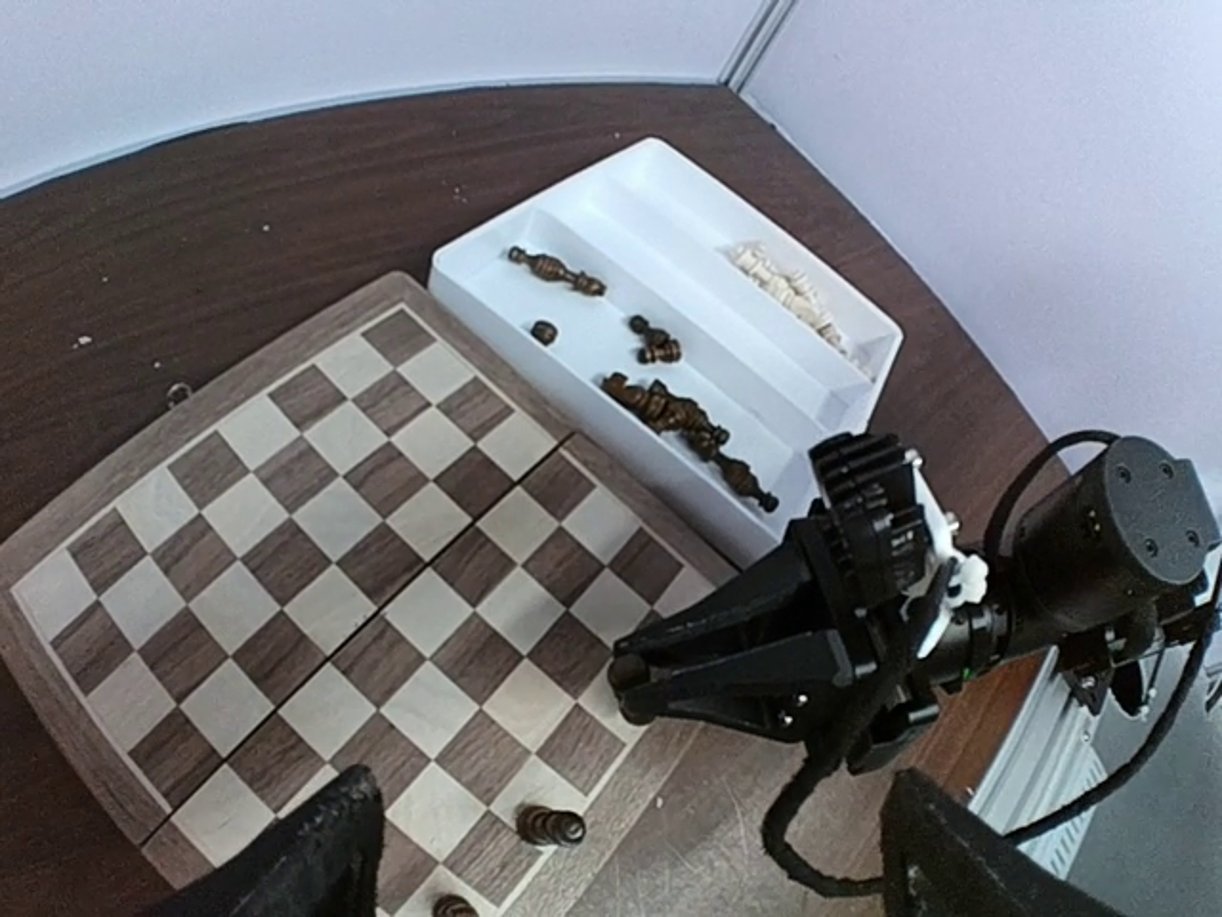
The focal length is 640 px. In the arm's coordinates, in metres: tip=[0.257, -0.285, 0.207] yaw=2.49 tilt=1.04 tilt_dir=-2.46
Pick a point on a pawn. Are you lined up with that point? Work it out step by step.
Pawn: at (541, 826)
Going straight down, the gripper lands at: (474, 824)
Gap right in the picture ≈ 0.021 m
Gap up in the picture ≈ 0.001 m
Picture right, in the arm's axes = (cos(yaw), sin(yaw)) = (cos(2.49), sin(2.49)) = (-0.795, 0.606)
Picture up, in the arm's axes = (-sin(yaw), cos(yaw)) = (-0.606, -0.795)
Move = gap right × picture right + gap up × picture up = 0.021 × (-0.795, 0.606) + 0.001 × (-0.606, -0.795) = (-0.017, 0.012) m
Goal = tip + move = (0.257, -0.285) + (-0.017, 0.012) = (0.240, -0.273) m
Length of the move = √((-0.017)² + 0.012²) = 0.021 m
Lined up (within 0.02 m)? 0.021 ≥ 0.02, so no
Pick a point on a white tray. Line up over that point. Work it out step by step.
White tray: at (638, 220)
Going straight down, the gripper lands at: (474, 824)
Gap right in the picture ≈ 0.068 m
Gap up in the picture ≈ 0.410 m
Picture right, in the arm's axes = (cos(yaw), sin(yaw)) = (cos(2.49), sin(2.49)) = (-0.795, 0.606)
Picture up, in the arm's axes = (-sin(yaw), cos(yaw)) = (-0.606, -0.795)
Move = gap right × picture right + gap up × picture up = 0.068 × (-0.795, 0.606) + 0.410 × (-0.606, -0.795) = (-0.303, -0.285) m
Goal = tip + move = (0.257, -0.285) + (-0.303, -0.285) = (-0.046, -0.570) m
Length of the move = √((-0.303)² + (-0.285)²) = 0.416 m
Already lined up (within 0.02 m)? 0.416 ≥ 0.02, so no
